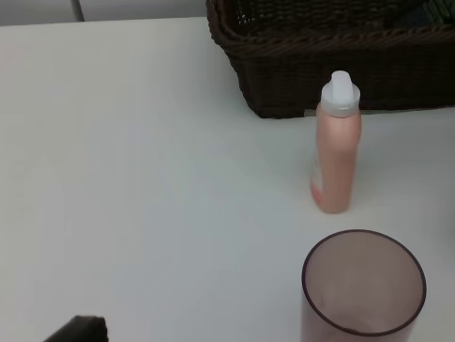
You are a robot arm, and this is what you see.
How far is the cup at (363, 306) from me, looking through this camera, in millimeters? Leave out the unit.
386

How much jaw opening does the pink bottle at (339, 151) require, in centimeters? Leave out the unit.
3.1

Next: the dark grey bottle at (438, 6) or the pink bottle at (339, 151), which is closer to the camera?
pink bottle

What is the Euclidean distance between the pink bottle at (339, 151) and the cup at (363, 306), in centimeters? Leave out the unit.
11.3

